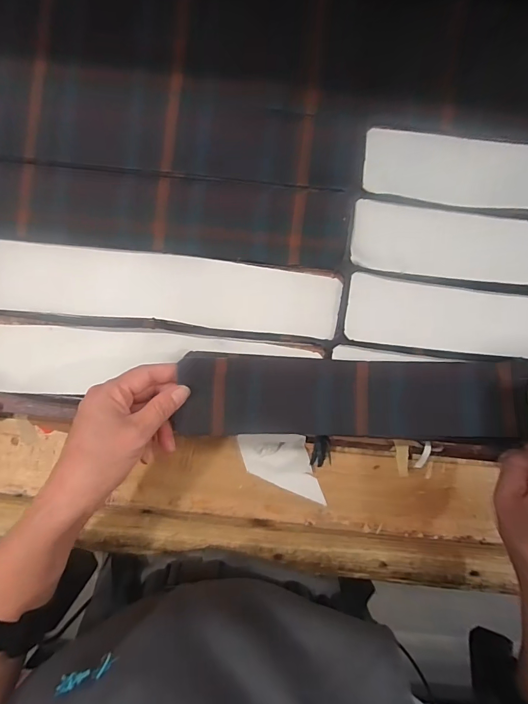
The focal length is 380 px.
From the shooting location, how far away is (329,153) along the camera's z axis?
1.331 feet

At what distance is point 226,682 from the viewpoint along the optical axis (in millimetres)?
206

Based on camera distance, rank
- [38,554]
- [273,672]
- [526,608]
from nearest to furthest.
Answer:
[273,672] < [38,554] < [526,608]

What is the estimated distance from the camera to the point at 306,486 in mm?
423

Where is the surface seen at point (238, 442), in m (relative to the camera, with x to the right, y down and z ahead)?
(-0.031, 0.102, 0.421)

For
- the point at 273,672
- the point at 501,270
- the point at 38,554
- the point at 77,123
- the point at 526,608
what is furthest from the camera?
the point at 501,270

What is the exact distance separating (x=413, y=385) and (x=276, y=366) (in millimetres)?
136

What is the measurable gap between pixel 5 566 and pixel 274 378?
259 mm

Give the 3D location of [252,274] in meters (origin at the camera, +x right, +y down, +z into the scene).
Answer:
(-0.014, -0.077, 0.393)

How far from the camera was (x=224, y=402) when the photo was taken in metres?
0.355

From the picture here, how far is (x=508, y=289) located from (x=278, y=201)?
0.830 feet

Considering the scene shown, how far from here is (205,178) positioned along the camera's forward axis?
39.0 centimetres

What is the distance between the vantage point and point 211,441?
0.419 meters

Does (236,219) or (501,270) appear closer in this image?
(236,219)

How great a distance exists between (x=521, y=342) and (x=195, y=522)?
387mm

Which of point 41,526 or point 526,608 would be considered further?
point 526,608

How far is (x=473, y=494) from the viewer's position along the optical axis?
0.442 metres

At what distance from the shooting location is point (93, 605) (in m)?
0.385

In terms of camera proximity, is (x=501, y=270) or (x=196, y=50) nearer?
(x=196, y=50)

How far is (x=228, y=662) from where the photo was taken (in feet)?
0.714

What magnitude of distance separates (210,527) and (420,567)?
0.223 m

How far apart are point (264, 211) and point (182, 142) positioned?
10.6cm

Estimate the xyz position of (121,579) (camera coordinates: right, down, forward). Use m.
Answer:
(-0.141, 0.224, 0.352)
